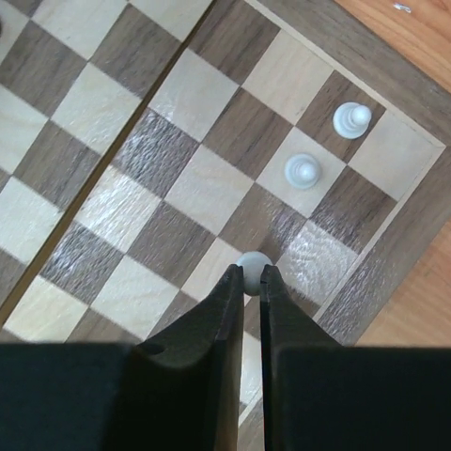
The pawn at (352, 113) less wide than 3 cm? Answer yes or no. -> Yes
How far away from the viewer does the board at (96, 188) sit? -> About 180 mm
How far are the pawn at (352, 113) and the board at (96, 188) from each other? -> About 118 mm
